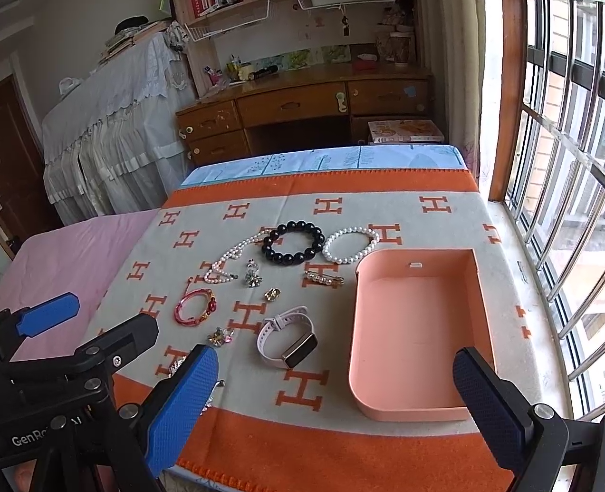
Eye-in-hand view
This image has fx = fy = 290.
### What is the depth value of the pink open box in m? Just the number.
0.283

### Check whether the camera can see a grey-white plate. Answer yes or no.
no

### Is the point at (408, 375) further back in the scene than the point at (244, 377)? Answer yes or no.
no

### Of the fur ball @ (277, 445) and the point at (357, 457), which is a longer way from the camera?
fur ball not visible

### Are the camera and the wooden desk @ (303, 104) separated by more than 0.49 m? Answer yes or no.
yes

